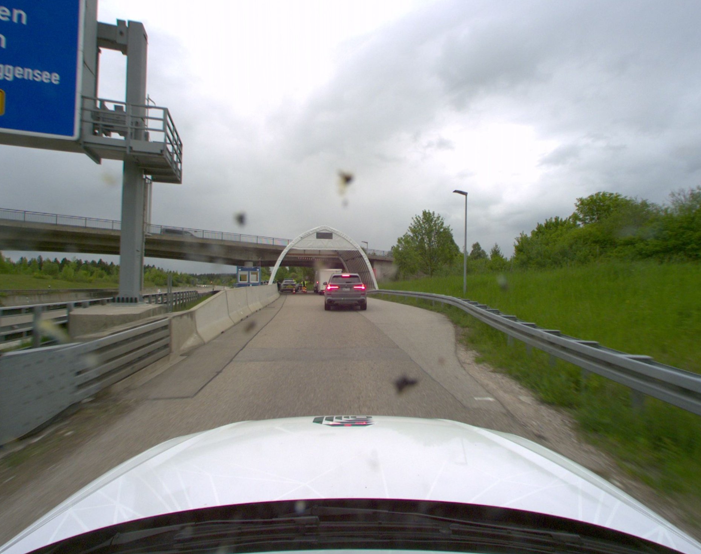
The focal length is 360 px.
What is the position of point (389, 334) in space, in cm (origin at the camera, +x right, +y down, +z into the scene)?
(100, 154, 979)

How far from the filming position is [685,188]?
58.8ft

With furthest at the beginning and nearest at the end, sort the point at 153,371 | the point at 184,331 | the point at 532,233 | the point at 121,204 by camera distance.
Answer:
the point at 532,233 > the point at 121,204 > the point at 184,331 > the point at 153,371

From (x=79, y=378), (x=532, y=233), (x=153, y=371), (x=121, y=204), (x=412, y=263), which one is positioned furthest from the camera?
(x=412, y=263)

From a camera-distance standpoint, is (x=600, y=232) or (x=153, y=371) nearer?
(x=153, y=371)

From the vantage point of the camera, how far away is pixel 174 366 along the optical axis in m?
6.26

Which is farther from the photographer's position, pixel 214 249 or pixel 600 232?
pixel 214 249

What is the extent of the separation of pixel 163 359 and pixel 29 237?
4295 centimetres

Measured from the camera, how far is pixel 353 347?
804cm

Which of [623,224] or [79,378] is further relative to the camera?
[623,224]

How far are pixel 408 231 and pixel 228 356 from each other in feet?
152

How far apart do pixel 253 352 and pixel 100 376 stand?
3.21m

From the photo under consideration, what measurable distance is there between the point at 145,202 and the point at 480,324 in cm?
1062

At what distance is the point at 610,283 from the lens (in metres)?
10.6

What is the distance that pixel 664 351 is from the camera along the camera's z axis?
5.91 meters

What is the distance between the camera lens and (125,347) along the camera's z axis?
16.8ft

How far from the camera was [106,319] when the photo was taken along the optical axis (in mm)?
8262

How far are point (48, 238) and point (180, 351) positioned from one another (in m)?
42.1

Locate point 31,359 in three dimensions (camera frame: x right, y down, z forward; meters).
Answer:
(-3.12, 0.80, 3.42)

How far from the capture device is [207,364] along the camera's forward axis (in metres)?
6.50

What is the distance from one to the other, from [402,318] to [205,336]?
716cm

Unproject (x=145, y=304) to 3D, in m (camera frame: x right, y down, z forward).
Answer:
(-6.44, 0.86, 11.10)

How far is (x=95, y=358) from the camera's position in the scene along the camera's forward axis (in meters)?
4.38
